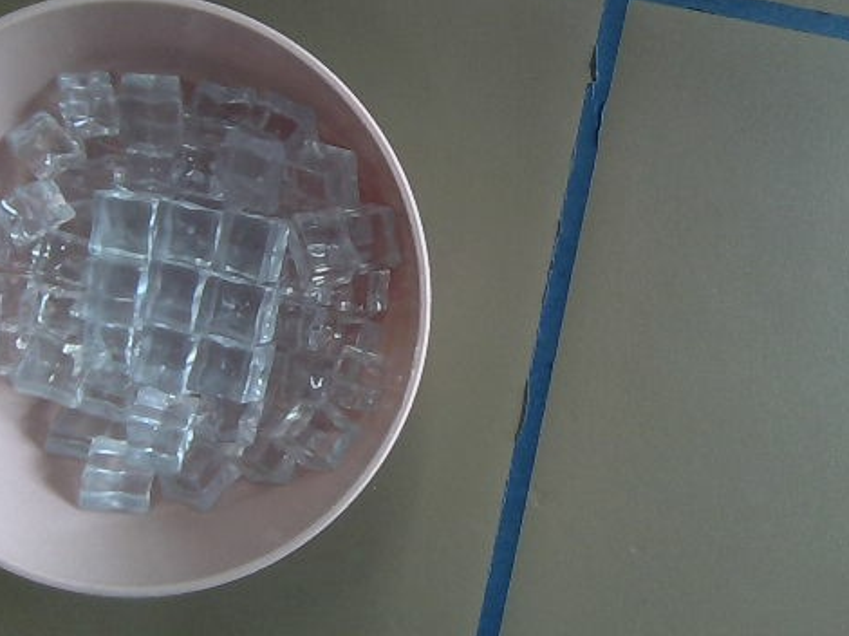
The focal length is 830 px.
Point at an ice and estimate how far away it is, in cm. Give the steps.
Pixel: (42, 145)
Opposite edges: (27, 165), (64, 128)
Size in pixels = sqrt((64 - 27)**2 + (165 - 128)**2) = 52 px
Actual size ~ 2.1 cm
Depth = focal length * actual size / size in pixels = 830 * 2.1 / 52 = 33.5 cm
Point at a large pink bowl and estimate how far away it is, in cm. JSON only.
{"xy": [0, 495], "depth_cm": 30.7}
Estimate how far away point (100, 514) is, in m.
0.321
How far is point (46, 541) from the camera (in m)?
0.299
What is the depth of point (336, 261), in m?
0.316
